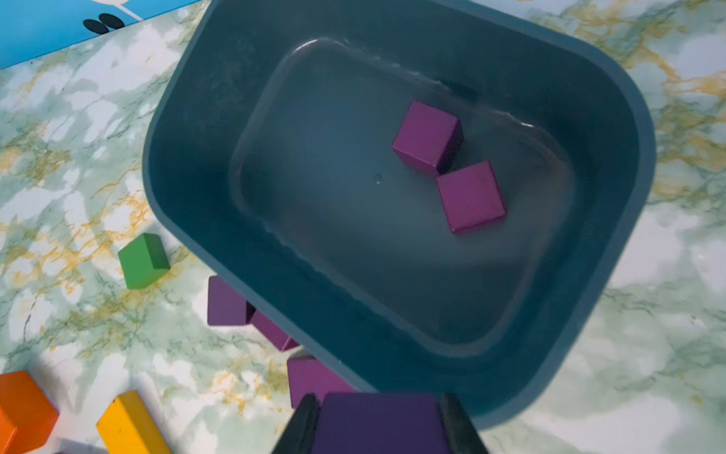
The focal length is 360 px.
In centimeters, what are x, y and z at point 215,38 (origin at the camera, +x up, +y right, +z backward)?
(11.1, -9.2, -21.9)

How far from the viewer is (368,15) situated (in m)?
0.203

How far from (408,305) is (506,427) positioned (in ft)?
0.254

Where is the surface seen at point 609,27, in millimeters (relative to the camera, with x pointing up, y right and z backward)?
(109, 145, -202)

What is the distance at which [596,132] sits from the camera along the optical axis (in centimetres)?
16.2

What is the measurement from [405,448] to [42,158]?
421 mm

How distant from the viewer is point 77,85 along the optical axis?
0.337 m

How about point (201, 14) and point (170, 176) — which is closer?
point (170, 176)

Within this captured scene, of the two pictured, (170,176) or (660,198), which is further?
(170,176)

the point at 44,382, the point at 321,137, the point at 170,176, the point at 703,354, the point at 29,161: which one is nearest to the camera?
the point at 703,354

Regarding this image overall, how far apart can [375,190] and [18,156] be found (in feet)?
1.207

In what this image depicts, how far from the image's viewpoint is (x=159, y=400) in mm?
266

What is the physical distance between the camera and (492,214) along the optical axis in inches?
7.06

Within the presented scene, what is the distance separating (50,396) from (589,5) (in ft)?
1.552

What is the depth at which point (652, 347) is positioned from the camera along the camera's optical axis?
179mm

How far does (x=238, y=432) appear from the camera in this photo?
24.4 centimetres

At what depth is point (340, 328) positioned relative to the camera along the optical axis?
18.4 cm

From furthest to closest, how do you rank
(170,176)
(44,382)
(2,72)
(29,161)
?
1. (2,72)
2. (29,161)
3. (44,382)
4. (170,176)

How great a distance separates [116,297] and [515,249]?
0.986 feet

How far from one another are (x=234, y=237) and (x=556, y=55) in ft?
0.633

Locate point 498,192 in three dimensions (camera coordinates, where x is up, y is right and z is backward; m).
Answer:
(0.017, 0.069, -0.179)

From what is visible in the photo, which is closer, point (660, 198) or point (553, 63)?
point (553, 63)

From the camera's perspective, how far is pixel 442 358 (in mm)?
203
